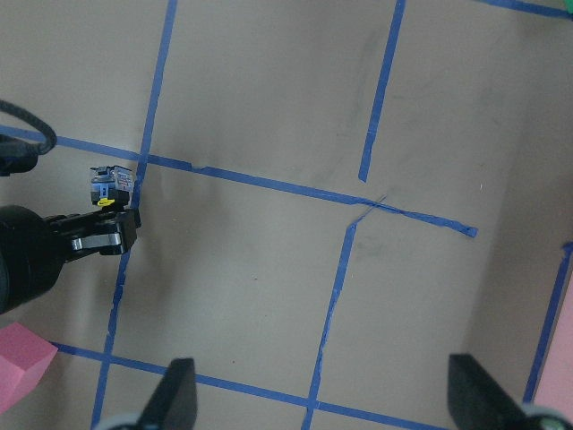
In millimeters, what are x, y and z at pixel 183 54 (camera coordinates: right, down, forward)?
(-114, -178, 455)

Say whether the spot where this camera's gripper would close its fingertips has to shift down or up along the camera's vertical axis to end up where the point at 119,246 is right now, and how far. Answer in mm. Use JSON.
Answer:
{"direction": "up", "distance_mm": 31}

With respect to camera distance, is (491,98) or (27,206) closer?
(491,98)

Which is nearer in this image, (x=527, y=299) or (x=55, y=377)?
(x=527, y=299)

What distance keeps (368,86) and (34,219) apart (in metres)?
0.343

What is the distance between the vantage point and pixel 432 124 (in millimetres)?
449

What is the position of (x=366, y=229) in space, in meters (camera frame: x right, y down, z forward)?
(0.087, 0.015, 0.460)

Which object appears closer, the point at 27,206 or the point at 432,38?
the point at 432,38

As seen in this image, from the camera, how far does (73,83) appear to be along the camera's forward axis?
18.20 inches

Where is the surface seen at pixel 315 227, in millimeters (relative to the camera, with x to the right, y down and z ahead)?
(31, 12, 462)

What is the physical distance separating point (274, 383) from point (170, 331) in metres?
0.134

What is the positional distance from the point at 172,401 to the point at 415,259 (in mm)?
384

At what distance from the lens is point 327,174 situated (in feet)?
1.501

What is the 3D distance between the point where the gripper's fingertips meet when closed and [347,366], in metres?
0.336

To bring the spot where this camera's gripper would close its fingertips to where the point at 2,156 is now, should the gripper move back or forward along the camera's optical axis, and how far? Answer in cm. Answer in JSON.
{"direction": "forward", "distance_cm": 14.3}

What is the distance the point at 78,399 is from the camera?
48.8cm

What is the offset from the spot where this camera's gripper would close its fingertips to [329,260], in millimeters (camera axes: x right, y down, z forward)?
(34, -9, 304)

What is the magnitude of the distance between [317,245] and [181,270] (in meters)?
0.157

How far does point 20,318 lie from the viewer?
484 mm

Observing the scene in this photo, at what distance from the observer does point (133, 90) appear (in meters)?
0.460

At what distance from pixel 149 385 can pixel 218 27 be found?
412 millimetres

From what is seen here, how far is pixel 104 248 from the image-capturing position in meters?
0.365

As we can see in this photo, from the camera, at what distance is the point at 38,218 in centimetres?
33.6

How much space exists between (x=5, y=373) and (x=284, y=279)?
11.96 inches

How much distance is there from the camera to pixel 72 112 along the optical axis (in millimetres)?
465
